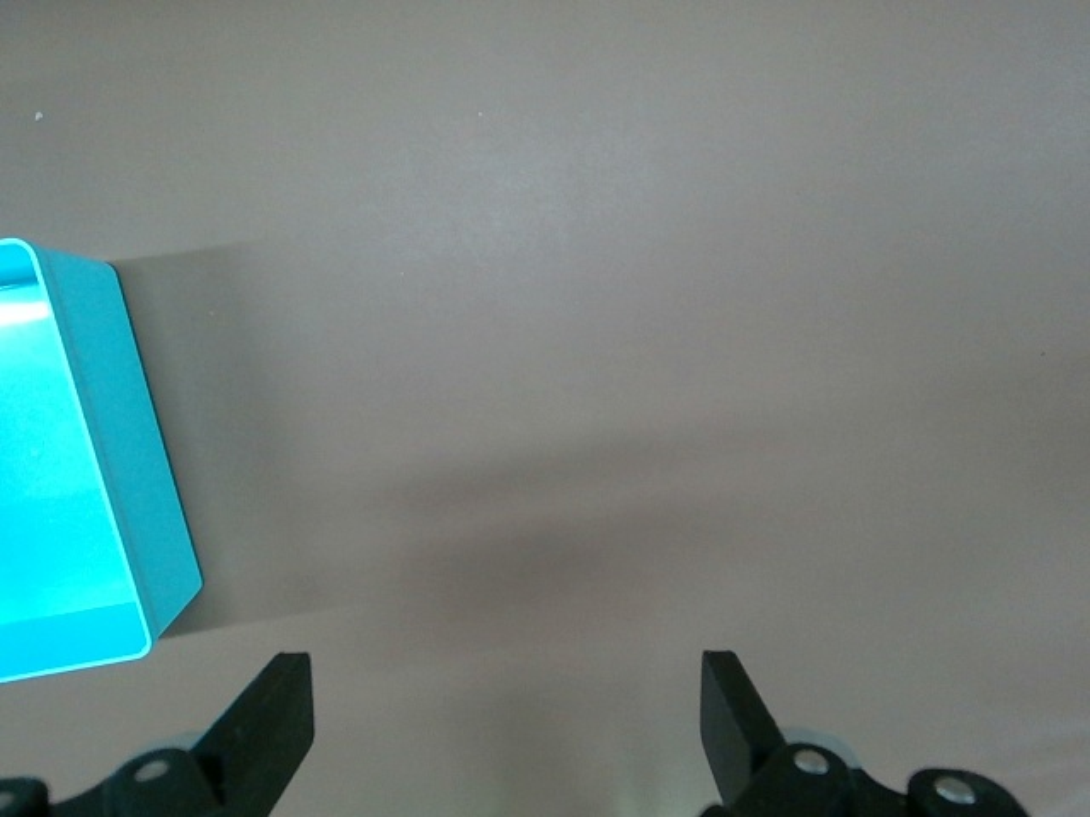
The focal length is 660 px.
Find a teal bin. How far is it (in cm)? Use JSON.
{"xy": [99, 571], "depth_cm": 60.6}
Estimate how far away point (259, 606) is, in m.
0.618
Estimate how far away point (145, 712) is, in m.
0.636
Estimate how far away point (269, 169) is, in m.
0.546
